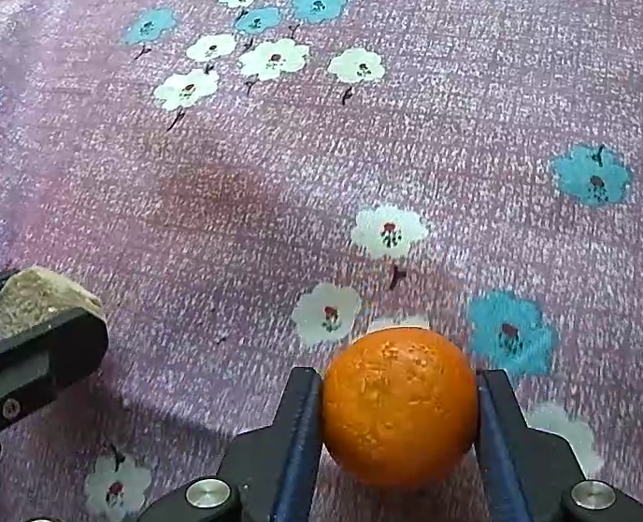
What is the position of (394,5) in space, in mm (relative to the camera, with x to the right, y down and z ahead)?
(26, -98, 204)

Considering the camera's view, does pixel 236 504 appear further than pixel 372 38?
No

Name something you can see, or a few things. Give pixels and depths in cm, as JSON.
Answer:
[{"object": "orange", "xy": [401, 404], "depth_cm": 10.6}, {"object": "tan fruit", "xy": [42, 294], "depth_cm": 14.6}]

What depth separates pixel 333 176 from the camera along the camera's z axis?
17.5 cm

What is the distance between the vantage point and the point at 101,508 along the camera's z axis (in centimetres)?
15.2

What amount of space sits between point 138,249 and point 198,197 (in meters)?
0.03

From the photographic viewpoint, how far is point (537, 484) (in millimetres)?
80

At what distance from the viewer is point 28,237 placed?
0.21m

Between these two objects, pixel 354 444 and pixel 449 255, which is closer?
pixel 354 444

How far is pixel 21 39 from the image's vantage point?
26.1 centimetres

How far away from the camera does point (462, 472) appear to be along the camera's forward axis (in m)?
0.13

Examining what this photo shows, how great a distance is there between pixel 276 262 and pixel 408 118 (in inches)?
2.45

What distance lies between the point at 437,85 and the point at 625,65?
65 millimetres

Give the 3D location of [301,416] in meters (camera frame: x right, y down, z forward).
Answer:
(-0.004, 0.029, 0.105)

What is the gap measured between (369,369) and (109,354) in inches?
3.85

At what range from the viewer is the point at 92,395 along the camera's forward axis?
0.17 m

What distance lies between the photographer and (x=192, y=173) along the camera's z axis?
0.19 m

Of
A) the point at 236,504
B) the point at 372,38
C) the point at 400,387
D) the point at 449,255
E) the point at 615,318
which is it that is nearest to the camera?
the point at 236,504
